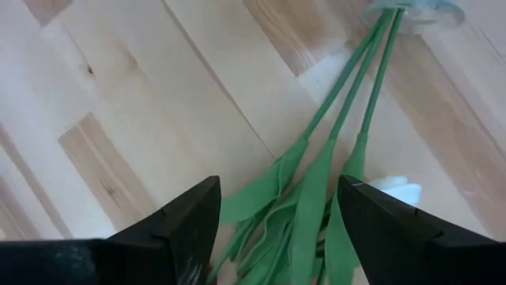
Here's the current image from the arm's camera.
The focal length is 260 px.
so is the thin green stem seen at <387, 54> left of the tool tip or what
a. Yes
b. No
b
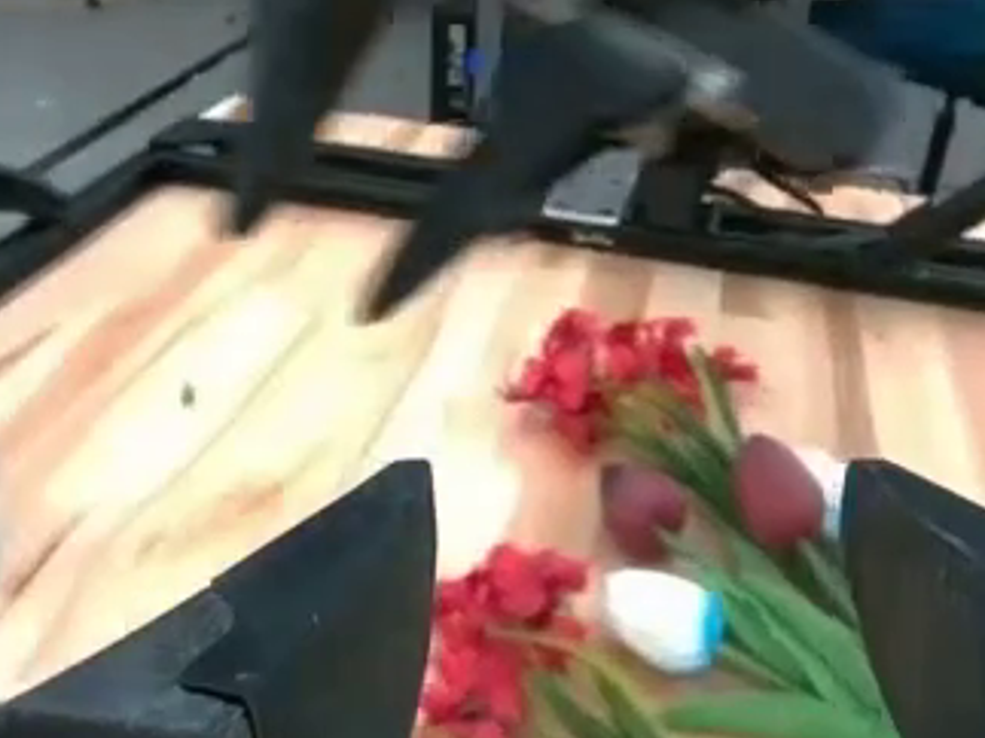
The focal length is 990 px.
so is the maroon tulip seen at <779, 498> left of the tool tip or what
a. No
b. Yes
a
